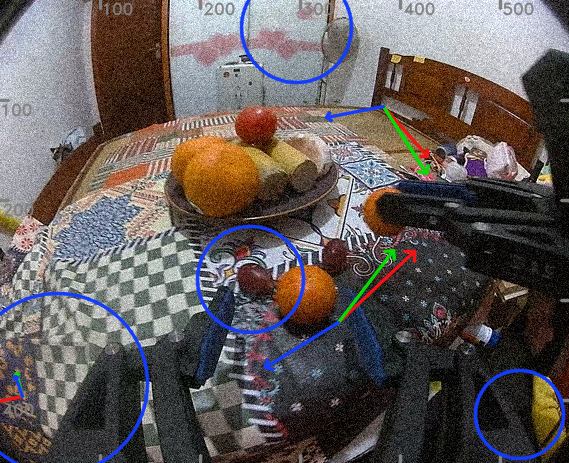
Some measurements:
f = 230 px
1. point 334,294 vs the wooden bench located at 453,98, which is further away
Probably the wooden bench located at 453,98.
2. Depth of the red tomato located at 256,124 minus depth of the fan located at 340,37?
My estimate is -1046 mm.
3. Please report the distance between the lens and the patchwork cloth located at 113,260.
180 mm or so.
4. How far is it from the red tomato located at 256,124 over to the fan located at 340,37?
~1784 mm
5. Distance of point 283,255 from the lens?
Depth: 190 mm.
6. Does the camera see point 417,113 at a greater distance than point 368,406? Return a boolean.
true
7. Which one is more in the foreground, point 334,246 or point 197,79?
Point 334,246 is closer.
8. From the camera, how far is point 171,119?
Roughly 1750 mm from the viewpoint.
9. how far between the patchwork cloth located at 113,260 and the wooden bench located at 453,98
The distance is about 1588 mm.
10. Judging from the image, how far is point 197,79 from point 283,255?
My estimate is 2099 mm.
